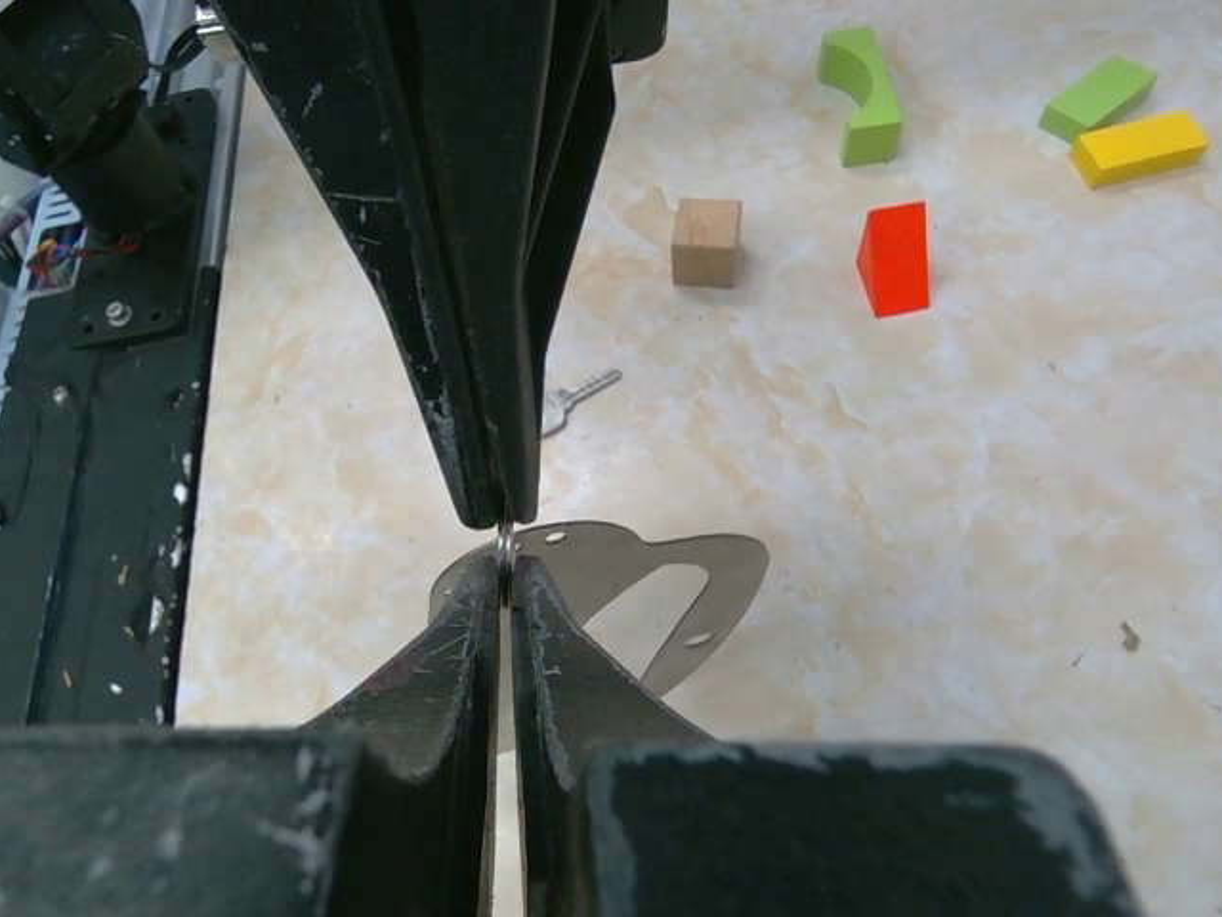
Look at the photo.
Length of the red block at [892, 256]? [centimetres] 4.8 centimetres
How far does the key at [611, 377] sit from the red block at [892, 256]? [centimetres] 13.8 centimetres
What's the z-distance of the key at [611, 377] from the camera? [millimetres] 394 millimetres
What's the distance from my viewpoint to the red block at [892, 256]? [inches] 14.7 inches
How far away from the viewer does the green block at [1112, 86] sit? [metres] 0.406 metres
